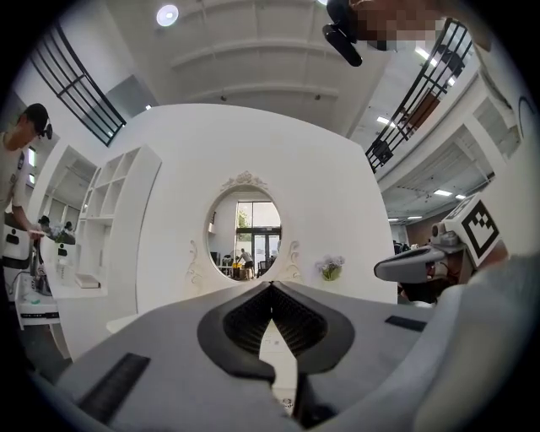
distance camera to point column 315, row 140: 0.99 m
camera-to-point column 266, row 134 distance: 1.00 m
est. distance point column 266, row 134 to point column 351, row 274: 1.23 m
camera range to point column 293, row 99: 3.55 m
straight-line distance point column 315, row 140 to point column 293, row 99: 4.36 m
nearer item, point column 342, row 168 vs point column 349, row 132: point column 342, row 168
